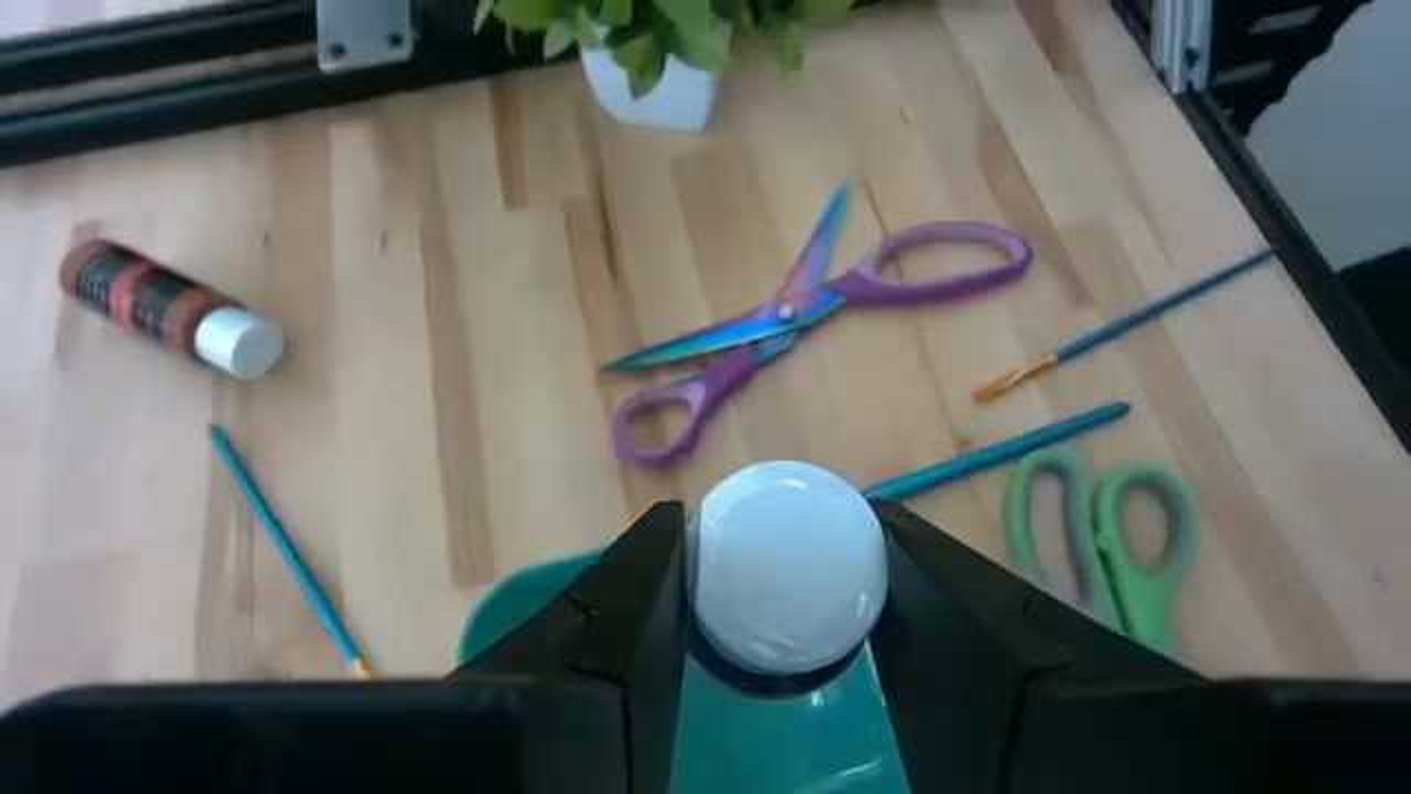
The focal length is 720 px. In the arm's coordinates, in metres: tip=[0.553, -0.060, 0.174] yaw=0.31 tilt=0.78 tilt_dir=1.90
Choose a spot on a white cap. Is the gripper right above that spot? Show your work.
White cap: pixel (785, 559)
Where the gripper would land: (777, 528)
Gap right in the image ≈ -0.001 m
Gap up in the image ≈ -0.009 m
Image right, in the arm's axes = (cos(yaw), sin(yaw)) = (cos(0.31), sin(0.31)) = (0.952, 0.305)
Image up, in the arm's axes = (-sin(yaw), cos(yaw)) = (-0.305, 0.952)
Move = gap right × image right + gap up × image up = -0.001 × (0.952, 0.305) + (-0.009) × (-0.305, 0.952) = (0.002, -0.009) m
New position = tip + move = (0.553, -0.060) + (0.002, -0.009) = (0.555, -0.069) m
Length of the move = √(0.002² + (-0.009)²) = 0.009 m
Lined up (within 0.02 m)? 0.009 < 0.02, so yes
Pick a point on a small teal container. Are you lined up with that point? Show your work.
Small teal container: pixel (805, 746)
Where the gripper would land: (777, 528)
Gap right in the image ≈ 0.018 m
Gap up in the image ≈ -0.034 m
Image right, in the arm's axes = (cos(yaw), sin(yaw)) = (cos(0.31), sin(0.31)) = (0.952, 0.305)
Image up, in the arm's axes = (-sin(yaw), cos(yaw)) = (-0.305, 0.952)
Move = gap right × image right + gap up × image up = 0.018 × (0.952, 0.305) + (-0.034) × (-0.305, 0.952) = (0.028, -0.027) m
New position = tip + move = (0.553, -0.060) + (0.028, -0.027) = (0.581, -0.087) m
Length of the move = √(0.028² + (-0.027)²) = 0.039 m
Lined up (within 0.02 m)? 0.039 ≥ 0.02, so no
